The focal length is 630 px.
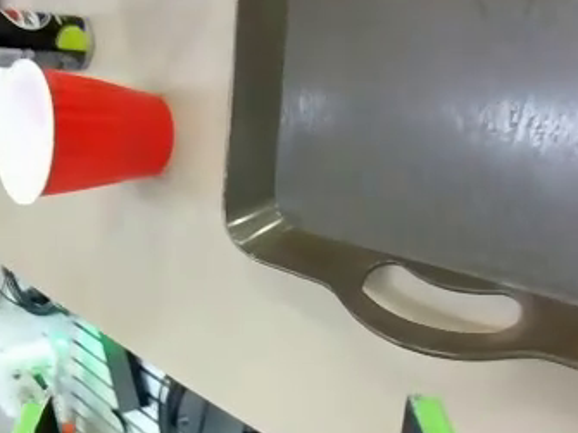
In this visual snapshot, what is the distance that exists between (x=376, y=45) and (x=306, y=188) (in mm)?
92

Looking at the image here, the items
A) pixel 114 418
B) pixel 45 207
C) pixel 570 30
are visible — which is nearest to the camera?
pixel 570 30

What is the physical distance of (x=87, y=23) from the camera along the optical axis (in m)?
0.535

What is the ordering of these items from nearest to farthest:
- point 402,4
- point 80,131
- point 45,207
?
point 402,4 → point 80,131 → point 45,207

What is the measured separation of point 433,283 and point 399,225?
0.036 meters

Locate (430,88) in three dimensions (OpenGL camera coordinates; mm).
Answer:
(70, 62, -298)

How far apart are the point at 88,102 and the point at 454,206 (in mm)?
242

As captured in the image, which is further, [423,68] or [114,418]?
[114,418]

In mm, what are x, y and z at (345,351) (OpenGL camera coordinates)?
(33, -76, -350)

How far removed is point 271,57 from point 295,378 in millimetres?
195

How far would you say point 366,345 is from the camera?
34.0 cm

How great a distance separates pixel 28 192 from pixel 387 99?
0.242 m

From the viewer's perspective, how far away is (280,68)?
365 millimetres

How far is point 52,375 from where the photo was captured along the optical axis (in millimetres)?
909

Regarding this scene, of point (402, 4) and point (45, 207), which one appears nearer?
point (402, 4)

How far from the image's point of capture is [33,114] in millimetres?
395

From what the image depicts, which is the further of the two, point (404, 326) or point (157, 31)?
point (157, 31)

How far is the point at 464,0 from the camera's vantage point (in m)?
0.280

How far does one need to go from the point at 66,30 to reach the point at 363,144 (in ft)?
1.043

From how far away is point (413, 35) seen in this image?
30.2cm

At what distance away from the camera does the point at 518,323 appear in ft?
0.850

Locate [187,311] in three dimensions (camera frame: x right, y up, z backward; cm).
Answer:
(-7.5, -7.0, -45.5)

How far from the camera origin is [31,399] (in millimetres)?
897
